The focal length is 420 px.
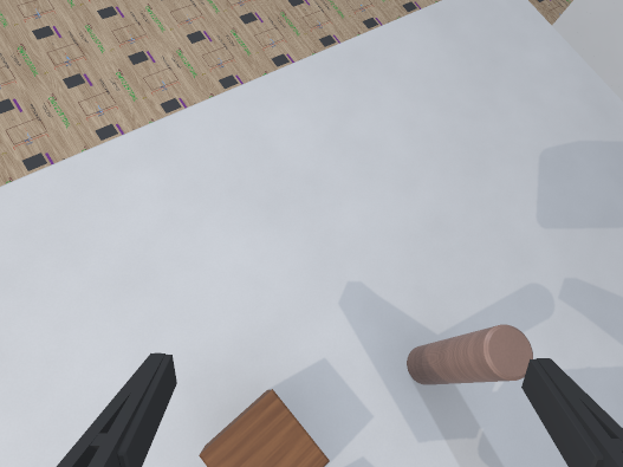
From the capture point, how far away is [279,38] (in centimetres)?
144.7

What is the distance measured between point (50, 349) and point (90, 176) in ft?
0.282

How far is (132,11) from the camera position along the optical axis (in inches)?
54.45

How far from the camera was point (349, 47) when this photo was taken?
27.8 cm

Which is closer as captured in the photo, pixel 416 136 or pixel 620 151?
pixel 416 136

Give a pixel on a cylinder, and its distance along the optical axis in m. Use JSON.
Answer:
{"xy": [472, 357], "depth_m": 0.149}

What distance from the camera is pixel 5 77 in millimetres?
1224

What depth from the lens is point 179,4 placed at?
1.426 meters

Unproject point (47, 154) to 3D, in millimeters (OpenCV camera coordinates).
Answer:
(-717, -215, 1164)

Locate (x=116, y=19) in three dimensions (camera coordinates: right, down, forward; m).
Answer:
(-0.618, -0.678, 1.361)

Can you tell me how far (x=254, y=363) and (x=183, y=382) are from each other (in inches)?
1.28

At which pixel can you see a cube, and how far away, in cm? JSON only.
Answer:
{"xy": [264, 459], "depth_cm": 15.3}

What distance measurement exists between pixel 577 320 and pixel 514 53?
0.194m

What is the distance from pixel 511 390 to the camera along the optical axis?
21.3cm

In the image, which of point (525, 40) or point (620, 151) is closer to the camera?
point (620, 151)

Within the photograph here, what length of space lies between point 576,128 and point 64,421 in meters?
0.344

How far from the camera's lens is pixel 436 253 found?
0.234m

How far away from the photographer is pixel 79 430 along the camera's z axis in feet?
0.579

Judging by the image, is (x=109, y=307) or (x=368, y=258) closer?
(x=109, y=307)
